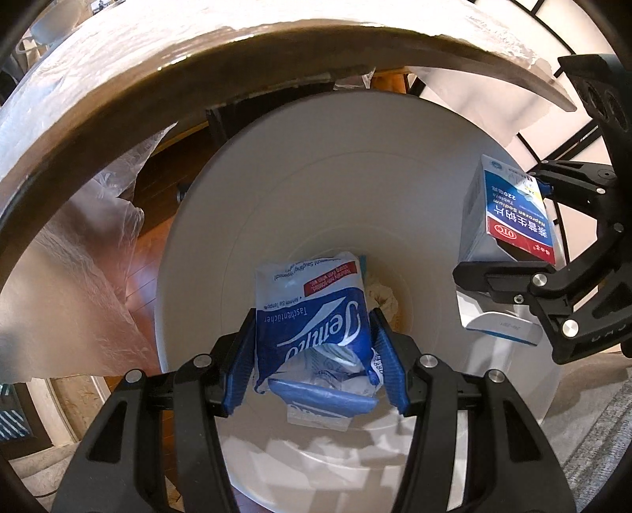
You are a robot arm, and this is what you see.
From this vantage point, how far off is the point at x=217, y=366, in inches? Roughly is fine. 3 inches
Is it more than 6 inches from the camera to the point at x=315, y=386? no
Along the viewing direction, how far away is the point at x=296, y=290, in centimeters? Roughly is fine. 10 centimeters
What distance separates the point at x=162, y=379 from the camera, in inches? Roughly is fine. 3 inches
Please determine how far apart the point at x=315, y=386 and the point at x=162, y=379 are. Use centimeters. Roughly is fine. 6 centimeters
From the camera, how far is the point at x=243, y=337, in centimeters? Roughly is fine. 9 centimeters
